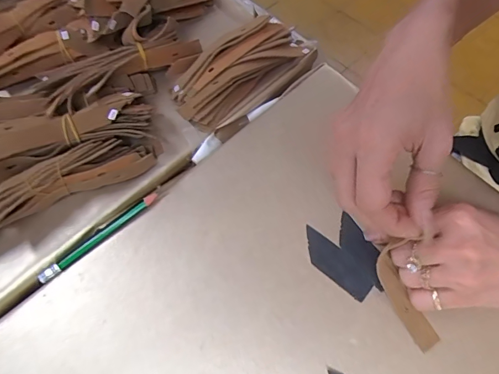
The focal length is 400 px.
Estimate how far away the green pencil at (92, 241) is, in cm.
30.8
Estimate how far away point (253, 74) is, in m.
0.365
